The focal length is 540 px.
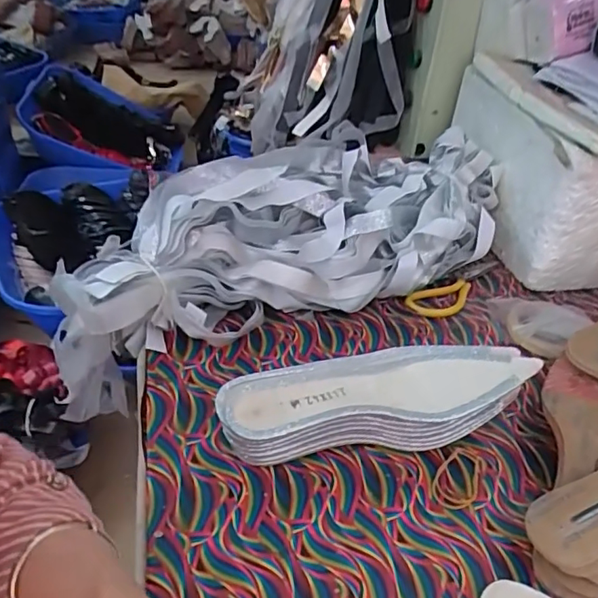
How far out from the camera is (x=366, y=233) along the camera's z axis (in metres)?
0.654

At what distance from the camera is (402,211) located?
69.1 centimetres

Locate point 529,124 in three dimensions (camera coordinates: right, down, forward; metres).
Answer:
(0.308, -0.227, 0.747)

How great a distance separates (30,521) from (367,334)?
42.6cm

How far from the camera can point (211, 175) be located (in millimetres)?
618

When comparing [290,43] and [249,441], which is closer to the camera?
[249,441]

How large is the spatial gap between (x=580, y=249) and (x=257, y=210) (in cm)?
42.4

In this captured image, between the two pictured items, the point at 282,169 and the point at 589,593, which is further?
the point at 282,169

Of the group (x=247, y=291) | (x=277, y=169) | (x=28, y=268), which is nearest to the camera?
(x=247, y=291)

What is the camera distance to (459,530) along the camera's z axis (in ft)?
1.406

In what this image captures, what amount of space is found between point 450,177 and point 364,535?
56.1 centimetres

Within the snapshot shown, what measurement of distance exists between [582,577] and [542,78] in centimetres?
66.4

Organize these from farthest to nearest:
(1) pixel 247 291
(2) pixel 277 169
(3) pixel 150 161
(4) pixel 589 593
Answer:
(3) pixel 150 161, (2) pixel 277 169, (1) pixel 247 291, (4) pixel 589 593

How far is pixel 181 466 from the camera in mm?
462

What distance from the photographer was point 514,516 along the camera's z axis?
44.1 centimetres

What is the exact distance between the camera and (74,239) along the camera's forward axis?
1493mm

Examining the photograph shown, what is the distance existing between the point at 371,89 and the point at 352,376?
2.111ft

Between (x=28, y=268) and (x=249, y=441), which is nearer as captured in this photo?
(x=249, y=441)

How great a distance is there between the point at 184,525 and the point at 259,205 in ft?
1.239

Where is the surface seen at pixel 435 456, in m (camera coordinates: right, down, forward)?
(0.129, 0.150, 0.487)

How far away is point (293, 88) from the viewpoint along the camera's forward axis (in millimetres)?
1113

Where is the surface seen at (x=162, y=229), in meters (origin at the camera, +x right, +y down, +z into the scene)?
(-0.147, -0.071, 0.599)

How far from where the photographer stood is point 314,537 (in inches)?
16.28
